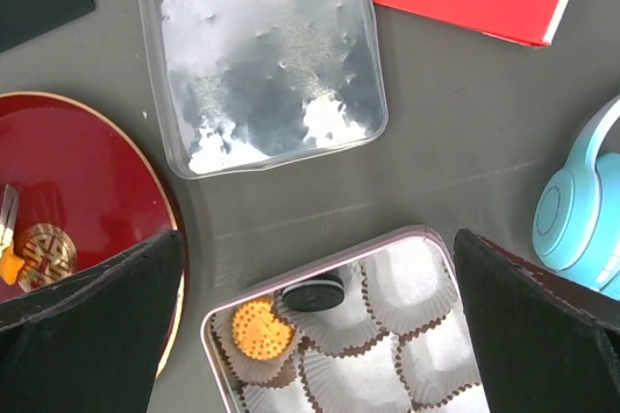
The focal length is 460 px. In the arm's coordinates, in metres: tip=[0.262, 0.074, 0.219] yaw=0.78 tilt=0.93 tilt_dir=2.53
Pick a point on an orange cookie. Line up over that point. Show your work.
Orange cookie: pixel (263, 336)
Spot straight below the gripper: (382, 213)
Gap right in the image ≈ -0.091 m
Gap up in the image ≈ -0.096 m
Image right, in the arm's axes = (cos(yaw), sin(yaw)) = (cos(0.78), sin(0.78)) = (0.711, 0.703)
Image up, in the arm's axes = (-sin(yaw), cos(yaw)) = (-0.703, 0.711)
Move = gap right × image right + gap up × image up = -0.091 × (0.711, 0.703) + (-0.096) × (-0.703, 0.711) = (0.003, -0.132) m
Goal = tip + move = (0.262, 0.074) + (0.003, -0.132) = (0.265, -0.058) m
Length of the move = √(0.003² + (-0.132)²) = 0.132 m
Lined up before moving (within 0.02 m)? 0.132 ≥ 0.02, so no
